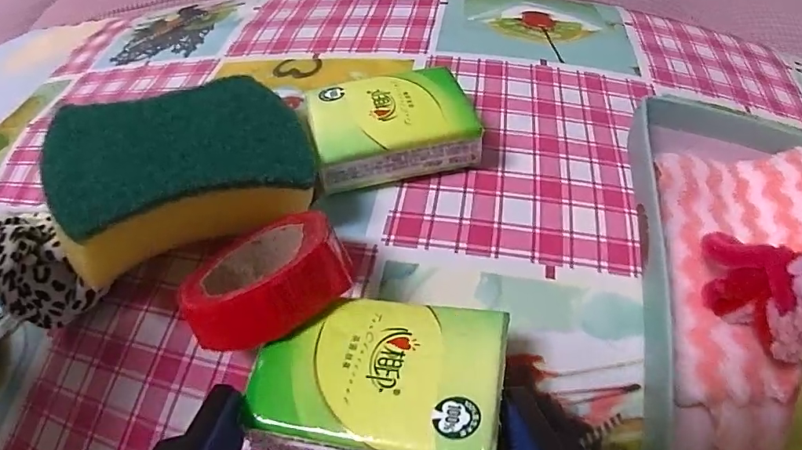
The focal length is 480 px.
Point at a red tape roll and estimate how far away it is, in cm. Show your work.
Pixel: (269, 279)
Edge pixels: (191, 328), (339, 243)
Size in pixels = √((339 − 191)² + (328 − 243)²) = 171 px
Physical size ≈ 4.7 cm
Distance = focal length × physical size ÷ size in pixels = 480 × 4.7 ÷ 171 = 13.2 cm
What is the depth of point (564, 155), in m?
0.188
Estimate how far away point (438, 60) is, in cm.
23.5
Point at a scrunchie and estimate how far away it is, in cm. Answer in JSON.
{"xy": [34, 271], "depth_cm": 15.0}
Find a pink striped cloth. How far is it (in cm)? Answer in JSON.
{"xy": [771, 216], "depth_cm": 13.7}
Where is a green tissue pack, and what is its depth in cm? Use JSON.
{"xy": [387, 381], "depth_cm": 11.1}
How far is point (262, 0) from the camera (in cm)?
30.7
